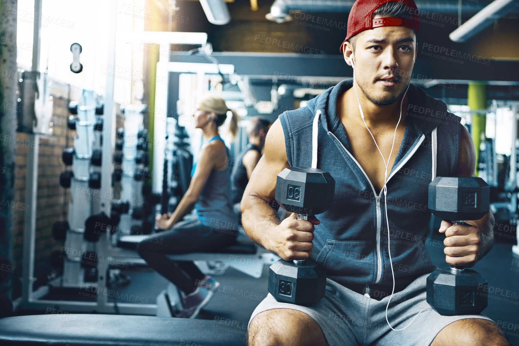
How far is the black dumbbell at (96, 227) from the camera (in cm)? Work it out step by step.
Edge pixels: (96, 214), (96, 241)
Real size: about 17.9 cm
Apparent size = 241 - 214 = 27 px
Focal length: about 430 px
Distance = focal length * real size / apparent size = 430 * 17.9 / 27 = 285.1 cm
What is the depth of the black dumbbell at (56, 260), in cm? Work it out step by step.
Edge pixels: (58, 249), (58, 270)
Real size: about 13.9 cm
Apparent size = 270 - 249 = 21 px
Distance = focal length * real size / apparent size = 430 * 13.9 / 21 = 284.6 cm
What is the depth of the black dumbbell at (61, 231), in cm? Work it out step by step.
Edge pixels: (60, 221), (60, 241)
Real size: about 14.1 cm
Apparent size = 241 - 221 = 20 px
Distance = focal length * real size / apparent size = 430 * 14.1 / 20 = 303.1 cm
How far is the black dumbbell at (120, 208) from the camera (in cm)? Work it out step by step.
Edge pixels: (111, 207), (129, 207)
Real size: about 14.5 cm
Apparent size = 129 - 111 = 18 px
Distance = focal length * real size / apparent size = 430 * 14.5 / 18 = 346.4 cm
